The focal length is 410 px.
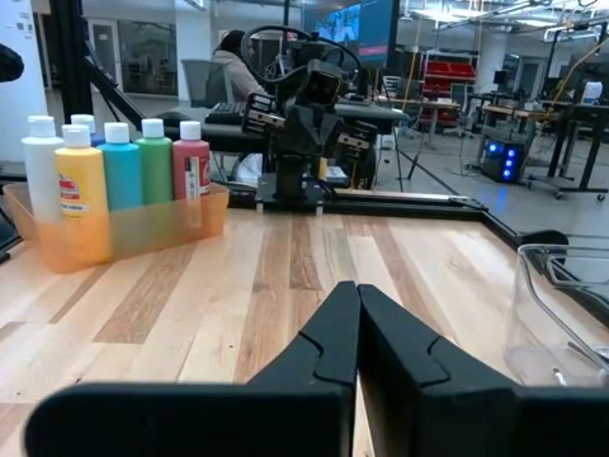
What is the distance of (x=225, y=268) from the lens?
53.3 centimetres

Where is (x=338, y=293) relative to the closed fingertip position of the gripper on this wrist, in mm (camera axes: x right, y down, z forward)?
(-6, -4, -14)

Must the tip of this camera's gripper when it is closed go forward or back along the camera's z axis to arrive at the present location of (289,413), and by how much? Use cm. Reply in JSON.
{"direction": "back", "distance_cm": 7.4}

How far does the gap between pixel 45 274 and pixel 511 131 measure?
495.7cm

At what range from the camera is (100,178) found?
49.7 cm

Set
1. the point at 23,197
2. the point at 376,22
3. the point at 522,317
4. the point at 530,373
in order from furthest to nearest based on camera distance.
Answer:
1. the point at 376,22
2. the point at 23,197
3. the point at 522,317
4. the point at 530,373

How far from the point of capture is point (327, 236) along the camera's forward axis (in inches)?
25.96

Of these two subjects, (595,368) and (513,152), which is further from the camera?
(513,152)

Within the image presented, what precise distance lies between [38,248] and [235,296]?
0.262m

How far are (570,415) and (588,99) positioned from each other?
17.004ft

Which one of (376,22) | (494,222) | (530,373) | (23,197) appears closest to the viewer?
(530,373)

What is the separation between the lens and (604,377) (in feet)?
1.186

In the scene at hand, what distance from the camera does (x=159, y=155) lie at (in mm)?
557

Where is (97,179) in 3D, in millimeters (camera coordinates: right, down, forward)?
(-244, -57, 491)

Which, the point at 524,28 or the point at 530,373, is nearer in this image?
the point at 530,373

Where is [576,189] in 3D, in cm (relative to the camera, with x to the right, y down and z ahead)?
(300.9, -42.8, 442.7)

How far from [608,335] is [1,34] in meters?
4.500

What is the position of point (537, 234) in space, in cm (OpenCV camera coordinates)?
(36.6, 0.9, 63.3)

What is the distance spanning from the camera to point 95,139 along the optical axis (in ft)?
1.758

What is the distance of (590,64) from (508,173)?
4.259 ft

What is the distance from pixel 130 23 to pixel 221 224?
4687mm

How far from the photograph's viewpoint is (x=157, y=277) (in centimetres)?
49.5

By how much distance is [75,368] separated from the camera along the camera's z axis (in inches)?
13.33

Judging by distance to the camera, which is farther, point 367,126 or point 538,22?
point 538,22

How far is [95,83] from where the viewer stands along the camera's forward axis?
69.3cm

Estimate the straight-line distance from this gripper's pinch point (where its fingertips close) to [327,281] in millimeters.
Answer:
412

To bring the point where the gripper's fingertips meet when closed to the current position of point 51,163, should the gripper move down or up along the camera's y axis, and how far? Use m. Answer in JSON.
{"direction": "up", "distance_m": 0.097}
